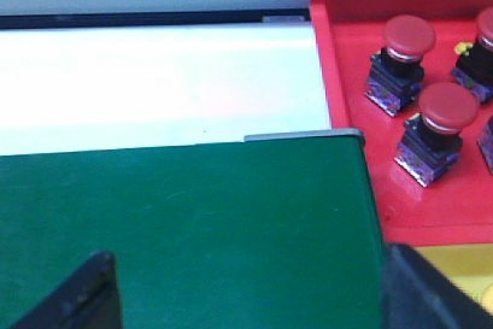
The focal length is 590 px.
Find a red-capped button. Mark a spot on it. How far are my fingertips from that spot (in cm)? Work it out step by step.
Where the fingertips would meet: pixel (262, 293), depth ≈ 11.7 cm
Red-capped button: pixel (447, 105), depth ≈ 38.8 cm
Ahead = object depth - fingertip depth = 38.8 - 11.7 = 27.1 cm
Right of the fingertips ≈ 12.8 cm
Down from the fingertips ≈ -4.8 cm
Total distance = sqrt(ahead^2 + right^2 + down^2) = sqrt(27.1^2 + 12.8^2 + (-4.8)^2) = 30.4 cm
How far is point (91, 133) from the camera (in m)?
0.465
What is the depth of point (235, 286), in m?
0.327
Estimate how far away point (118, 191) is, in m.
0.358
